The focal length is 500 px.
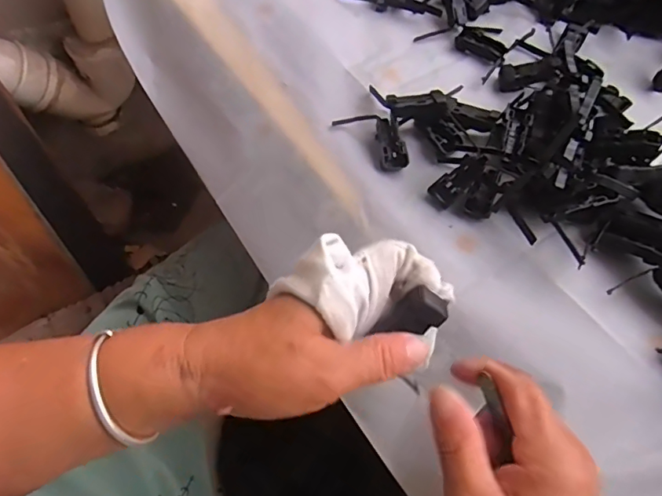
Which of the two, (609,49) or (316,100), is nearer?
(316,100)

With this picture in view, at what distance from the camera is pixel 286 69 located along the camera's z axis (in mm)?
422

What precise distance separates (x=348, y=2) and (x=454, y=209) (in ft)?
0.807

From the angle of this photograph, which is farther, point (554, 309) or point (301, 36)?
point (301, 36)

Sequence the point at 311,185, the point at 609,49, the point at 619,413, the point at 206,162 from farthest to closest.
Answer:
the point at 609,49 → the point at 206,162 → the point at 311,185 → the point at 619,413

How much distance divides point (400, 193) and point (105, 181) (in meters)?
0.679

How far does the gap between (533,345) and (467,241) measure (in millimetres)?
84

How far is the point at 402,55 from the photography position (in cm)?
45.5

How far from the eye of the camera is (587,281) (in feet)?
1.128

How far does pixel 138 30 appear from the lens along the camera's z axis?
48.4 centimetres

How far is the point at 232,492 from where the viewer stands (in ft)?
1.897

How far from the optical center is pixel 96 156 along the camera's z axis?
0.858 m

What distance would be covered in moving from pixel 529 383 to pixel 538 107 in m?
0.237

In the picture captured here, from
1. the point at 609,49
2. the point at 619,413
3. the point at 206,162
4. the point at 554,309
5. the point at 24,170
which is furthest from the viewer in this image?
the point at 24,170

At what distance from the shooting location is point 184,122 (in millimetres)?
440

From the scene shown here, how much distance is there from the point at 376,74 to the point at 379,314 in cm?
26.0

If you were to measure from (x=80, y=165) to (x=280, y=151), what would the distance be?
0.594m

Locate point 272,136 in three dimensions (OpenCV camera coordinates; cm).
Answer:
(-4.7, -9.1, 40.2)

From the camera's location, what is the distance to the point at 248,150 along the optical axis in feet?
1.334

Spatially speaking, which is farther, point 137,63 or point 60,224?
point 60,224

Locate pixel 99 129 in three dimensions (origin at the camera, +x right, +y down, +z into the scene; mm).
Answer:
(-344, -175, 737)

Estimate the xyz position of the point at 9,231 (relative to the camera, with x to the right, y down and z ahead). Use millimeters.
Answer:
(-425, -22, 658)

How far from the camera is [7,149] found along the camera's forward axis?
2.030 ft
